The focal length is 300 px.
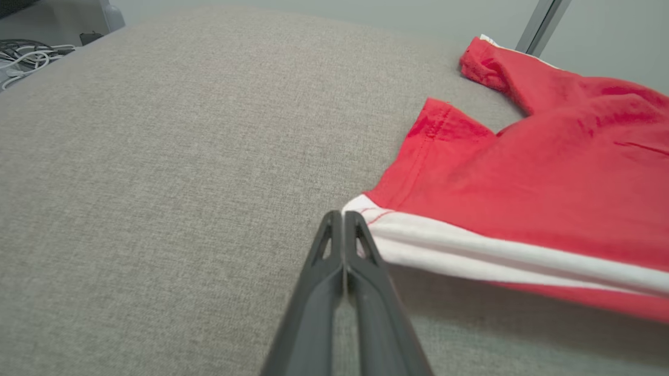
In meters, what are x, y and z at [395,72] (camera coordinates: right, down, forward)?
(0.056, -0.106, 0.271)

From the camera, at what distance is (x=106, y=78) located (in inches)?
9.25

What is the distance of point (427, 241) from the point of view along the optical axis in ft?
0.340

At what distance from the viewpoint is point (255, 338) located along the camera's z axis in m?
0.120

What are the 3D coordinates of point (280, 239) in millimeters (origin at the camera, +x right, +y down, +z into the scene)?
(-27, 25, 149)

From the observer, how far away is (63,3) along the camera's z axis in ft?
4.471

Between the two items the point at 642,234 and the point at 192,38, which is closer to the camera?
the point at 642,234

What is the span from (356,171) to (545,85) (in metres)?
0.194

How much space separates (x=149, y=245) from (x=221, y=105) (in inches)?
4.36

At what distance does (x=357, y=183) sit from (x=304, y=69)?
13.6cm

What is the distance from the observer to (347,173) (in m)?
0.179

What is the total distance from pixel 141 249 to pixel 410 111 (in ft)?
0.625

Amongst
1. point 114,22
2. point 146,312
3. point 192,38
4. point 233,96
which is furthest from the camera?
point 114,22

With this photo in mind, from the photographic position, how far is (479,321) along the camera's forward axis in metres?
0.132

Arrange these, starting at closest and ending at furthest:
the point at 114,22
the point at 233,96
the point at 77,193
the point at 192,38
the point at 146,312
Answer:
the point at 146,312, the point at 77,193, the point at 233,96, the point at 192,38, the point at 114,22

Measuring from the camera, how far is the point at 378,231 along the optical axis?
109 mm

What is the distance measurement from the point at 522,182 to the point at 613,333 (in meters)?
0.085

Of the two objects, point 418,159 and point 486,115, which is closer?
point 418,159

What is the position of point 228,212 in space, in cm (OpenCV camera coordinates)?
(-5.5, 1.3, 15.8)

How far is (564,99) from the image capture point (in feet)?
0.753

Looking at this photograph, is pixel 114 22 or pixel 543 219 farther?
pixel 114 22

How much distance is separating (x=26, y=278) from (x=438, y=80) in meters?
0.301

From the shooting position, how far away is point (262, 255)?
5.66 inches
